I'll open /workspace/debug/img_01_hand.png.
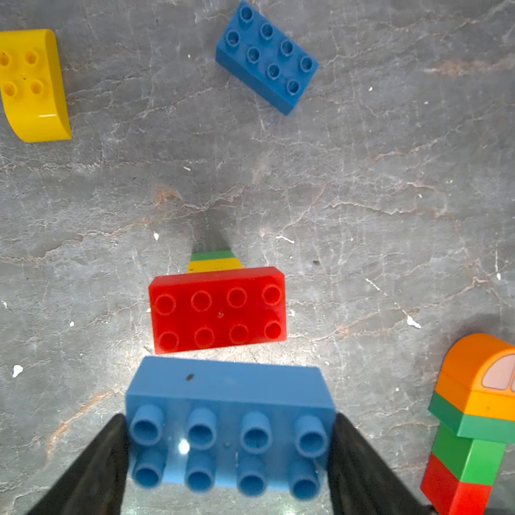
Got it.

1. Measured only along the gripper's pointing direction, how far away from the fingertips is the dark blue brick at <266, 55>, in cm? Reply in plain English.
To be level with the dark blue brick at <266, 55>, the gripper must still advance 16.5 centimeters.
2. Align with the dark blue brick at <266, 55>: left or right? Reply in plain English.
The side of the gripper that the dark blue brick at <266, 55> is on is the right.
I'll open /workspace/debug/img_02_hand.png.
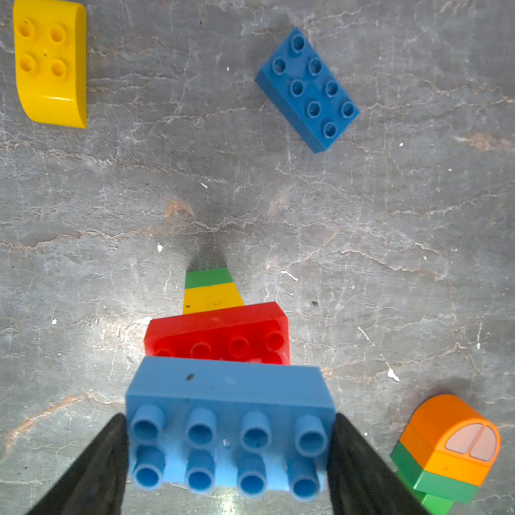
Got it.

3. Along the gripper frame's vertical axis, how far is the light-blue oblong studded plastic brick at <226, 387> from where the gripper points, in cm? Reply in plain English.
In the gripper's frame, the light-blue oblong studded plastic brick at <226, 387> sits relative to its pointing line, up or down, at 1.5 centimeters up.
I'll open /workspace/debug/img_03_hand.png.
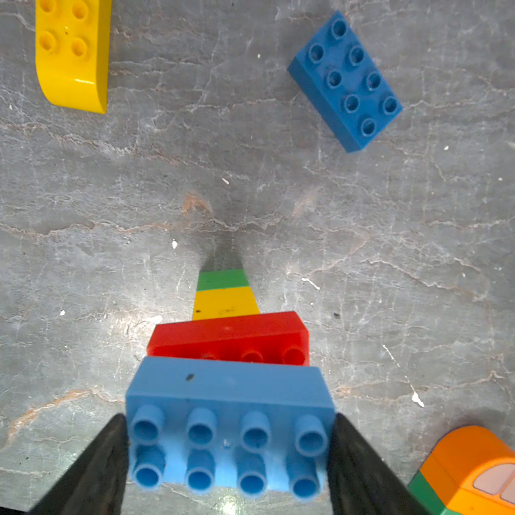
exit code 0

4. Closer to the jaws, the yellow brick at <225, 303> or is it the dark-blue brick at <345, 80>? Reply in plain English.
The fingertips lie closer to one of the yellow brick at <225, 303> and the dark-blue brick at <345, 80>: the yellow brick.
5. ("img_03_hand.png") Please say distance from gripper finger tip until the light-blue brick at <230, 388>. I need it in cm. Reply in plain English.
The light-blue brick at <230, 388> is located 1.6 centimeters from the end effector's fingertips.
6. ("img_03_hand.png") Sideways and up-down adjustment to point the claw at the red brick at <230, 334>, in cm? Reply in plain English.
The lateral and vertical move bringing the gripper in line with the red brick at <230, 334> is 0.1 centimeters right and 1.1 centimeters up.
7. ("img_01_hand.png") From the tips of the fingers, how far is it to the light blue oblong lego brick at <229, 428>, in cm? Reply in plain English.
The distance separating the light blue oblong lego brick at <229, 428> from the fingertips is 1.0 centimeters.
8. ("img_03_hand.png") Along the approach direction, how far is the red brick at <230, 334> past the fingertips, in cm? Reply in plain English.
The fingertips would draw level with the red brick at <230, 334> after a forward move of 2.9 centimeters.
